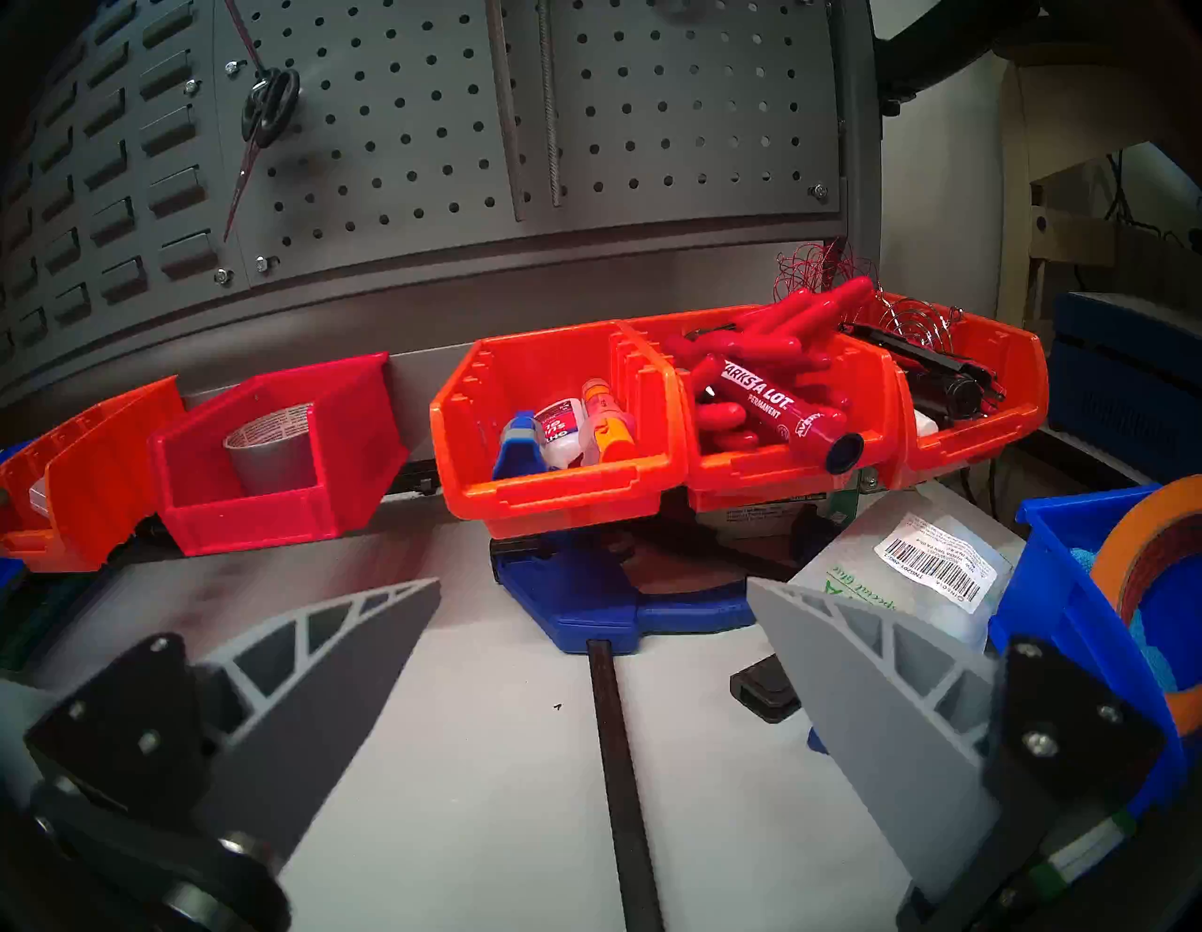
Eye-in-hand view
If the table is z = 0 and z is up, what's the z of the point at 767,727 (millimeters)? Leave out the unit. 0
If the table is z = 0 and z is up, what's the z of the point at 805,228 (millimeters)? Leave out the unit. 212
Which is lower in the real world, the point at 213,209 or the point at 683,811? point at 683,811
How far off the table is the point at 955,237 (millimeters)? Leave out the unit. 203
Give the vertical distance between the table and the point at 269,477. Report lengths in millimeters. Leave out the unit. 118
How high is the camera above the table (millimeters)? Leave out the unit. 206
